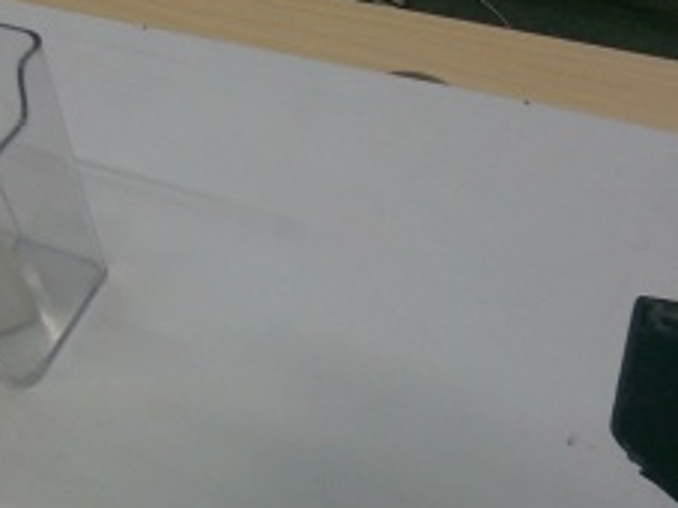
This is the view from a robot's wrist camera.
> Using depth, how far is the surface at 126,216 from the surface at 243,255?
About 5.2 cm, straight-line.
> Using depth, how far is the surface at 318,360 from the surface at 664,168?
About 17.9 cm, straight-line.
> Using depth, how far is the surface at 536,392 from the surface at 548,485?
About 3.1 cm, straight-line.
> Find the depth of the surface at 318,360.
The camera is 22.6 cm from the surface at 318,360.
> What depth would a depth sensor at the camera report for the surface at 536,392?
Roughly 22.7 cm from the viewpoint.
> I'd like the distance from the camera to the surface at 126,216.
Looks like 25.8 cm.
